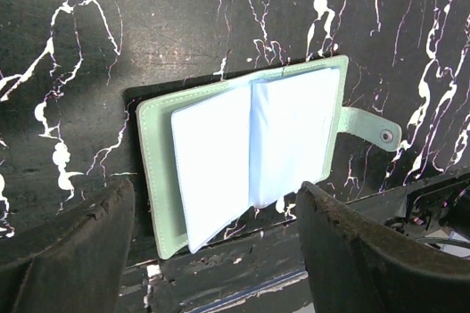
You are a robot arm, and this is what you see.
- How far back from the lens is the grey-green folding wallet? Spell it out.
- Twelve inches.
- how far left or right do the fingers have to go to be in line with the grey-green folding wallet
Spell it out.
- Right by four inches.
